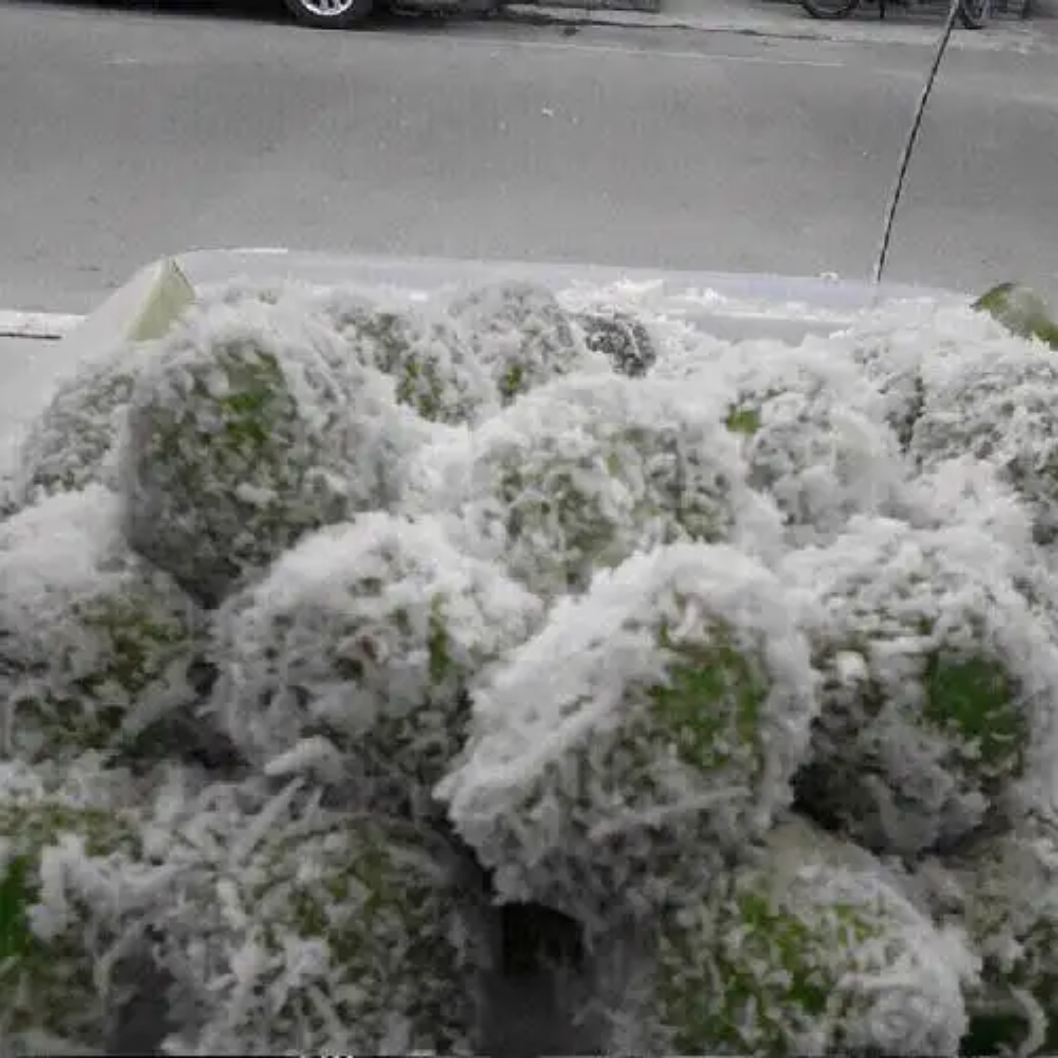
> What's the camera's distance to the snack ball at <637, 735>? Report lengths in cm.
21.1
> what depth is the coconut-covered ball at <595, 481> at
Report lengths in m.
0.238
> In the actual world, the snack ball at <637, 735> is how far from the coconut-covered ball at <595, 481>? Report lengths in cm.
3.7
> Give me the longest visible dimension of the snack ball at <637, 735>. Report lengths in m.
0.041
